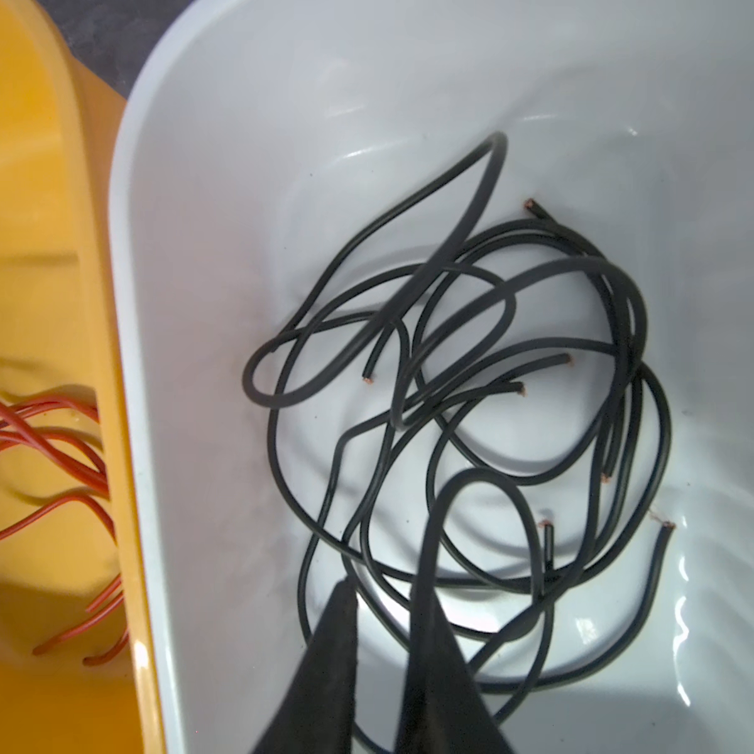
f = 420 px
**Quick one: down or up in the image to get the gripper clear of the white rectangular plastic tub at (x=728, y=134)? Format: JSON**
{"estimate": "down"}

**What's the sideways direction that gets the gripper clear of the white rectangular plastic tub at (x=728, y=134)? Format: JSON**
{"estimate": "left"}

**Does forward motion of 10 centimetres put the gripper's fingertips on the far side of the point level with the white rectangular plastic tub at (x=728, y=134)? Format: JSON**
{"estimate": true}

